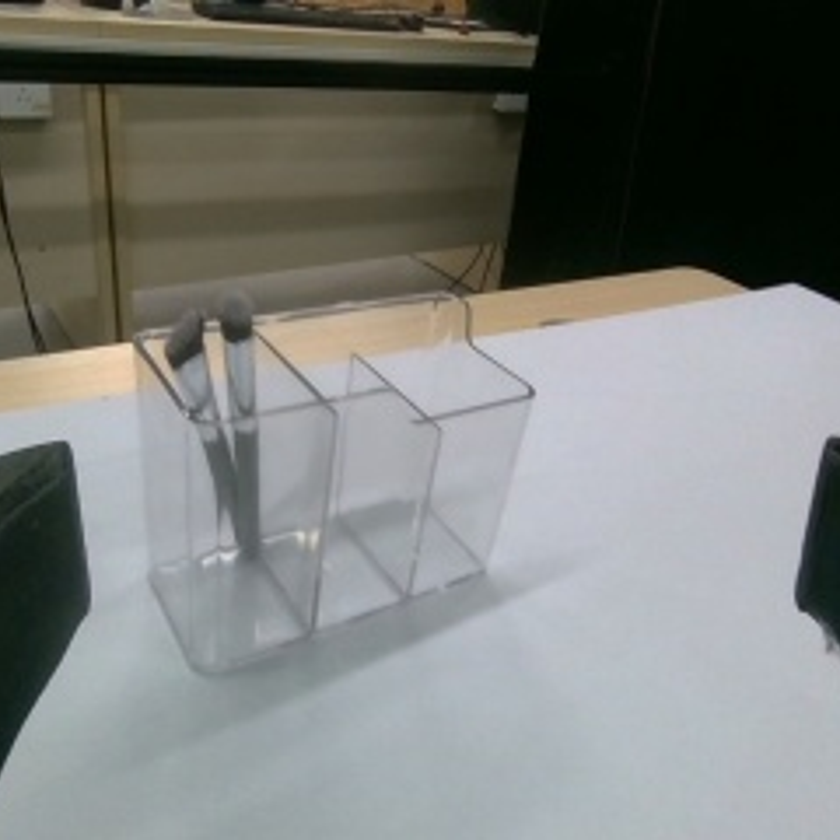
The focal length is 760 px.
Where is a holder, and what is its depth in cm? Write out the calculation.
Position in the image: (362, 491)
Edges: (149, 505), (517, 457)
Size in the image = sqrt((517 - 149)^2 + (505 - 457)^2) = 371 px
Physical size ≈ 13.1 cm
Depth = focal length * physical size / size in the image = 760 * 13.1 / 371 = 26.8 cm
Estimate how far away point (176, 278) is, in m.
1.588
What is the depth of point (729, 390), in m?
0.485
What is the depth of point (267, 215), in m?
1.635
